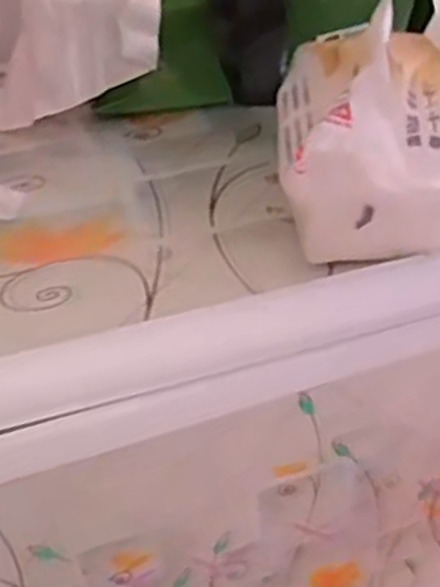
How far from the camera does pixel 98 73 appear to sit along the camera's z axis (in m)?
0.534

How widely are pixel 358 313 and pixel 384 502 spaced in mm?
134

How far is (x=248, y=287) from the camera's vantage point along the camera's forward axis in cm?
39.5

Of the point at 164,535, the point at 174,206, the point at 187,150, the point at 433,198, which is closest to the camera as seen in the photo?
the point at 433,198

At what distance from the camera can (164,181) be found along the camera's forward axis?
1.590ft

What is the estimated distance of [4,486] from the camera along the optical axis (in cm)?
36.0

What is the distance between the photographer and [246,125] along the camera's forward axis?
539 mm

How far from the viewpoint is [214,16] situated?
53.1 centimetres

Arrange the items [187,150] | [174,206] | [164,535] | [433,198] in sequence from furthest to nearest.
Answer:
1. [187,150]
2. [174,206]
3. [164,535]
4. [433,198]

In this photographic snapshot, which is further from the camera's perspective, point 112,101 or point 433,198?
point 112,101

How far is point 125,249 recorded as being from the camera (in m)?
0.429

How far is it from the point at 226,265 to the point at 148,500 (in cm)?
12.0

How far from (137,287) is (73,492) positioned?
0.101 m

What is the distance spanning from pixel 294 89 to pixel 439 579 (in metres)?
0.320

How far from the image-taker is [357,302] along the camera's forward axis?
0.390 metres

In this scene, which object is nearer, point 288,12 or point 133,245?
point 133,245

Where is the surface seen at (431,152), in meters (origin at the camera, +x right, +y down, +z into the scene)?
(0.100, -0.066, 0.393)

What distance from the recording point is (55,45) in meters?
0.528

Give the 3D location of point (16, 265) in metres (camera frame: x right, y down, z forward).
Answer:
(-0.101, -0.013, 0.424)

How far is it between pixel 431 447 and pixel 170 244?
18.2 cm

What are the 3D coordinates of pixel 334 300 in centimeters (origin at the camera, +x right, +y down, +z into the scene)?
(5.4, 0.4, 38.9)

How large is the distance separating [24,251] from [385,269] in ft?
0.602

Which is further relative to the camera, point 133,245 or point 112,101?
point 112,101
